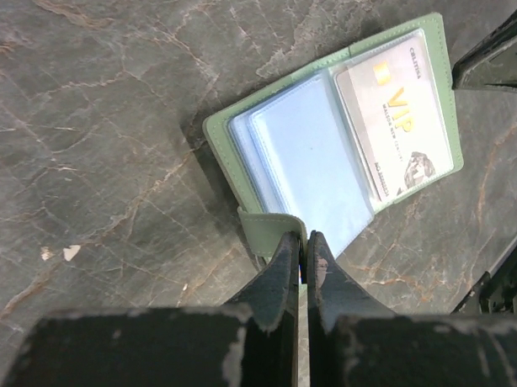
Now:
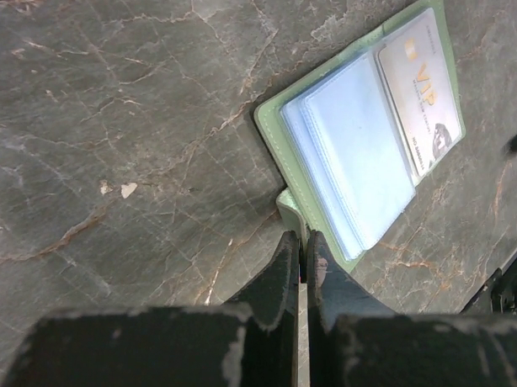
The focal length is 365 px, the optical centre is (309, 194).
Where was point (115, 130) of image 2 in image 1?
[52, 198]
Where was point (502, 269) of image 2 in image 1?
[490, 272]
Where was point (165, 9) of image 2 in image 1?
[94, 74]
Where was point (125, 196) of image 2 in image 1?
[68, 259]
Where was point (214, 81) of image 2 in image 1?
[153, 135]
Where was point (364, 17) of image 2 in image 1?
[315, 46]
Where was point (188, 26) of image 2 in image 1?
[120, 86]
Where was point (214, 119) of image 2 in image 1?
[156, 173]
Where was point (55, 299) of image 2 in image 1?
[4, 365]
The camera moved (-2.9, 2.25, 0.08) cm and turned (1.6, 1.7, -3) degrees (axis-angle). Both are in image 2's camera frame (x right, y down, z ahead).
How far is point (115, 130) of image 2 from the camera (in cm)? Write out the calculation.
Same point in image 1: (52, 198)
Lens distortion: small
Without the rotation = (52, 198) rotated by (-1.6, -1.7, 3) degrees = (35, 194)
Shift in x = 35 - 115 = -80 px
Pixels from centre = 35 - 309 = -274 px
Depth = (focal length * move right - pixels from centre * move ahead) / shift = (365 * (-2.9) - (-274) * 0.08) / (-80) = (-1058.5 - (-21.92)) / (-80) = -1036.58 / (-80) = 13.0 cm
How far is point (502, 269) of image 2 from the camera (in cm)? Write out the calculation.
Same point in image 1: (490, 272)
Lens distortion: small
Without the rotation = (490, 272) rotated by (-1.6, -1.7, 3) degrees = (473, 291)
Shift in x = 473 - 502 = -29 px
Pixels from centre = 473 - 309 = 164 px
Depth = (focal length * move right - pixels from centre * move ahead) / shift = (365 * (-2.9) - 164 * 0.08) / (-29) = (-1058.5 - 13.12) / (-29) = -1071.62 / (-29) = 37.0 cm
